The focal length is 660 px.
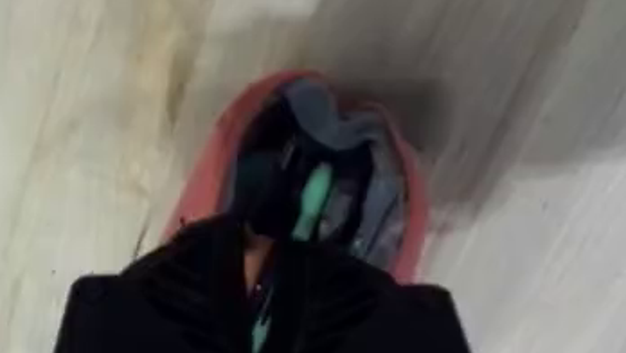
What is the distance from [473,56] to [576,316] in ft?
0.427

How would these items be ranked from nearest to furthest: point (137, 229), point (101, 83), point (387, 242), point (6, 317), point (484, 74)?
point (387, 242) → point (484, 74) → point (101, 83) → point (137, 229) → point (6, 317)

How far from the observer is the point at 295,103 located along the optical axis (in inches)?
9.70

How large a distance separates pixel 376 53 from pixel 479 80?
4.3 centimetres

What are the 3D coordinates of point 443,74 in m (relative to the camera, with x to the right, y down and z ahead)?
(0.053, -0.042, 0.280)

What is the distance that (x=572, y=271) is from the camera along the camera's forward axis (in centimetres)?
30.3

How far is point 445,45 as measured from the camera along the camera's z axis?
0.904ft

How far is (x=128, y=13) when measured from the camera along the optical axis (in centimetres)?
29.1

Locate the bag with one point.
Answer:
(214,168)

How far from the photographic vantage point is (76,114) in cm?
31.3

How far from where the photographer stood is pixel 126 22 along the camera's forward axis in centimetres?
29.3

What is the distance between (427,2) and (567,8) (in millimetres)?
53

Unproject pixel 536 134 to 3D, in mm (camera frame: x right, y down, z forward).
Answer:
(92, -17, 283)

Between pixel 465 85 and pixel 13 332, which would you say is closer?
pixel 465 85

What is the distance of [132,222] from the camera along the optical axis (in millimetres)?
330

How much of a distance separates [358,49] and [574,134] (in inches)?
3.74

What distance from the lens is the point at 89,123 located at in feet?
1.028
